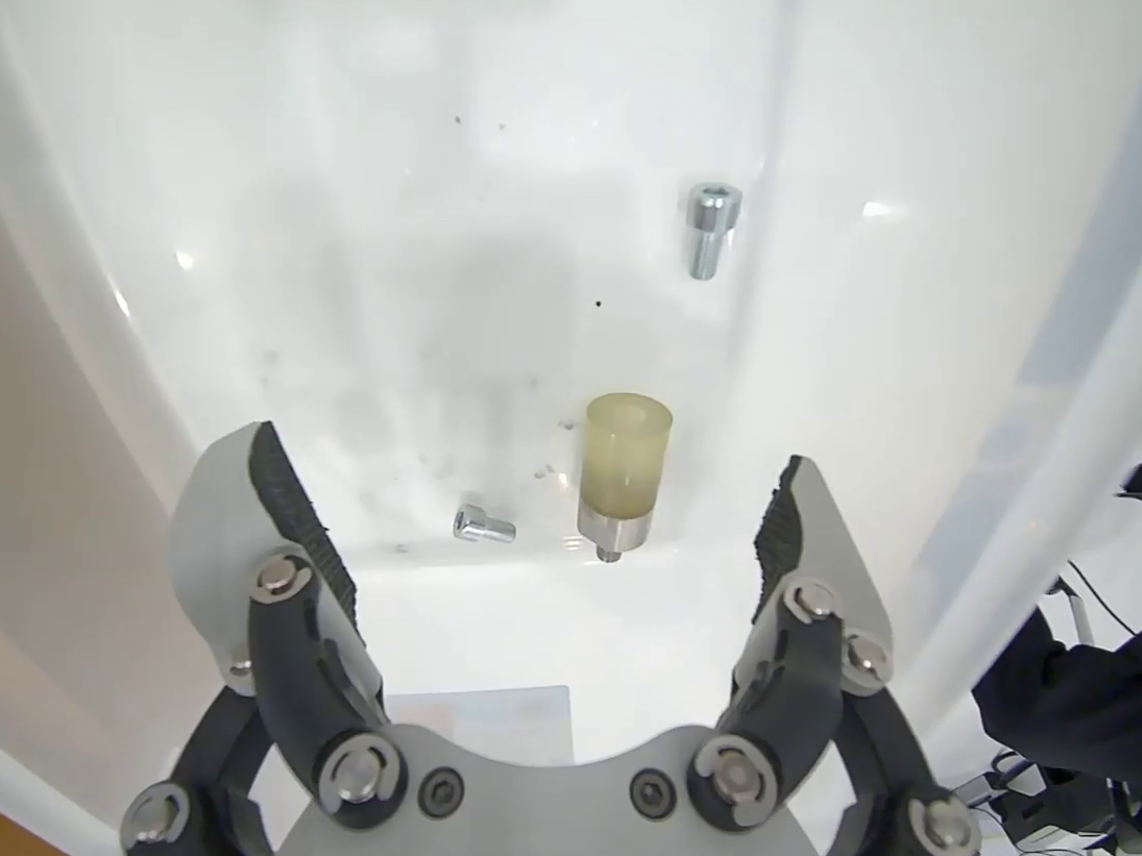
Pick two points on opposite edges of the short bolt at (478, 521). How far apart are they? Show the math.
Actual size ≈ 2.2 cm
Edge pixels: (453, 521), (513, 523)
Size in the image = √((513 - 453)² + (523 - 521)²) = 60 px
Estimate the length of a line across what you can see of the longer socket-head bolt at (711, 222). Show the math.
Actual size ≈ 2.4 cm
Edge pixels: (705, 280), (716, 182)
Size in the image = √((716 - 705)² + (280 - 182)²) = 99 px
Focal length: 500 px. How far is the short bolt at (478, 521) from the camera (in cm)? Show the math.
Distance = focal length × actual size / size in the image = 500 × 2.2 / 60 = 18.3 cm
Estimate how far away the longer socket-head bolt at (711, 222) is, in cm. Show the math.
Distance = focal length × actual size / size in the image = 500 × 2.4 / 99 = 12.1 cm
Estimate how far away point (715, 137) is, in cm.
11.6
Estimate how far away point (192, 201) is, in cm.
12.2
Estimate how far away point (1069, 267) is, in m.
0.133
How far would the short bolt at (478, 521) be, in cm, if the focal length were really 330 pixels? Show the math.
Distance = focal length × actual size / size in the image = 330 × 2.2 / 60 = 12.1 cm
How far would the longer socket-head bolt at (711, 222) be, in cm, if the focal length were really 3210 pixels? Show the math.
Distance = focal length × actual size / size in the image = 3210 × 2.4 / 99 = 77.8 cm
